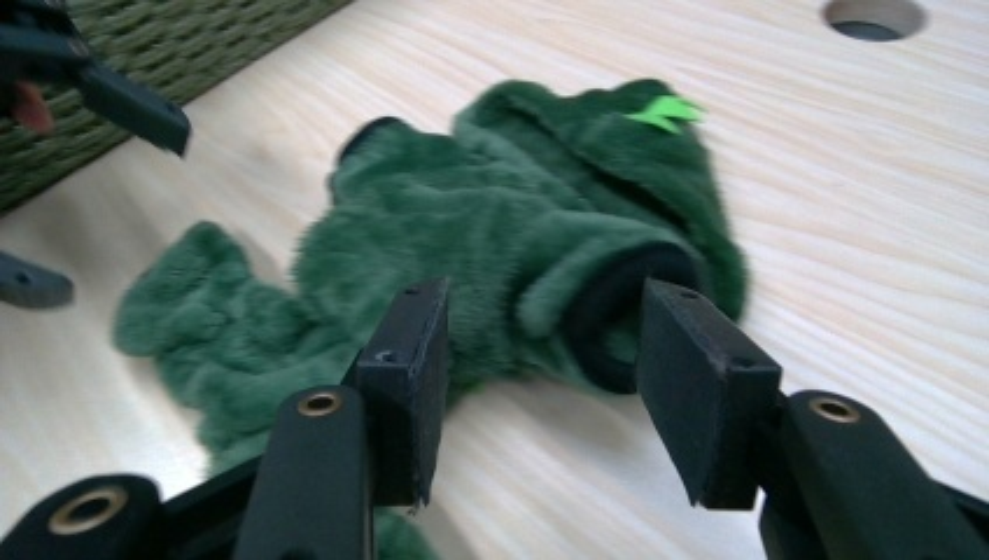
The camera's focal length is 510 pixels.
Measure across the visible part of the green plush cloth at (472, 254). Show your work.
True size ≈ 24.3 cm
Endpoints: (117, 323), (719, 207)
Apparent size = sqrt((719 - 117)^2 + (323 - 207)^2) = 613 px
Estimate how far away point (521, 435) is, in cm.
17.9
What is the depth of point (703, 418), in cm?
7.4
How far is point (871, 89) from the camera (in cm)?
24.6
